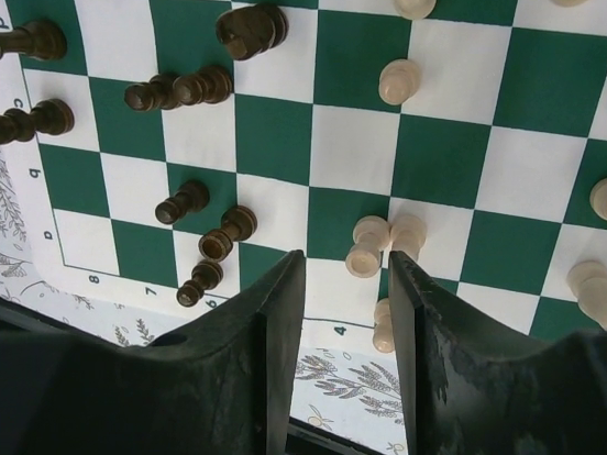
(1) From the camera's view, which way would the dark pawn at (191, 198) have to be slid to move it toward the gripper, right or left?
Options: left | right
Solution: right
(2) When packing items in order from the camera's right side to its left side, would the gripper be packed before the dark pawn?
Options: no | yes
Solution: yes
